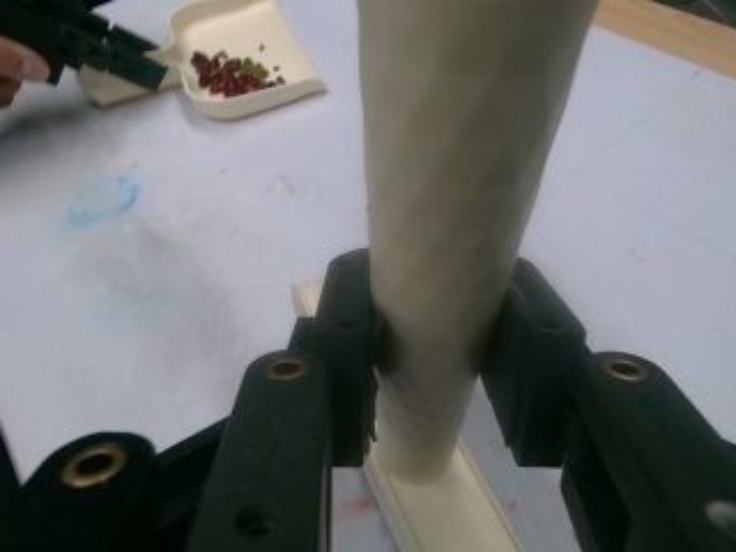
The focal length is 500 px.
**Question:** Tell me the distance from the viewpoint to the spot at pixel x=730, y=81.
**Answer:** 344 mm.

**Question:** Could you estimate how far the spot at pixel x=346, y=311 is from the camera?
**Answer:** 83 mm.

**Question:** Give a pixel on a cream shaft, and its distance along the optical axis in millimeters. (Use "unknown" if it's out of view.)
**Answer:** x=449, y=231, 68 mm

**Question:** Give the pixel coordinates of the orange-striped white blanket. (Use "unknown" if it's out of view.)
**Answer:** unknown

